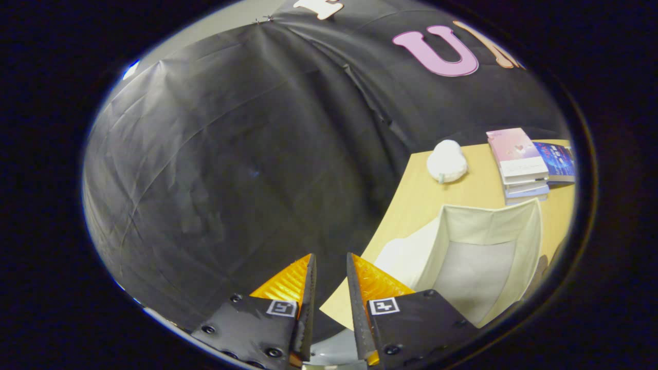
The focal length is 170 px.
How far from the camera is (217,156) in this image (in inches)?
14.70

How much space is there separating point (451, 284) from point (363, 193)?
495 millimetres

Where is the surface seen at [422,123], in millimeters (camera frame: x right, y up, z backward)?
(422, 370, -658)

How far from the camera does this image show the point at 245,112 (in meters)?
0.412

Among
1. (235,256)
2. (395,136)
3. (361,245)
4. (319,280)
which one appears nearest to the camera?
(235,256)

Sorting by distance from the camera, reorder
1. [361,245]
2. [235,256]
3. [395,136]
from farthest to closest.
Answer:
[395,136], [361,245], [235,256]

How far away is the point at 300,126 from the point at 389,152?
493mm

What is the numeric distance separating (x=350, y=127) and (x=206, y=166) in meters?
0.558

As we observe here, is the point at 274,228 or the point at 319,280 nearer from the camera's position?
the point at 274,228

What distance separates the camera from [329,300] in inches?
17.55

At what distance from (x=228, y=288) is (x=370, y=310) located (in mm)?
552

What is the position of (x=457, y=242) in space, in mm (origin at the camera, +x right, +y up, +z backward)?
(298, -140, -305)

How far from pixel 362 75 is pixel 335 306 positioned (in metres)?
1.064

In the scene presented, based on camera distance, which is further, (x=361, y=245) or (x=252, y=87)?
(x=361, y=245)

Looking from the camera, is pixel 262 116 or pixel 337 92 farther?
pixel 337 92

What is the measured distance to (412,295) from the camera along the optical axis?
0.209ft

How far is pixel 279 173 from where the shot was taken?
18.82 inches

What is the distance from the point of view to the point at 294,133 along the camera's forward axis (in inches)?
19.72

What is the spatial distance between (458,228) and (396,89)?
0.694 meters

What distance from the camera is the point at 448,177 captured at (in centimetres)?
42.5

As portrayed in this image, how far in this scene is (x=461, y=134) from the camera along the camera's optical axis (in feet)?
1.862

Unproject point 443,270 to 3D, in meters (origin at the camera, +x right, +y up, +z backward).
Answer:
(0.252, -0.205, -0.284)

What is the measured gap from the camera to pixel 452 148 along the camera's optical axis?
0.419 m
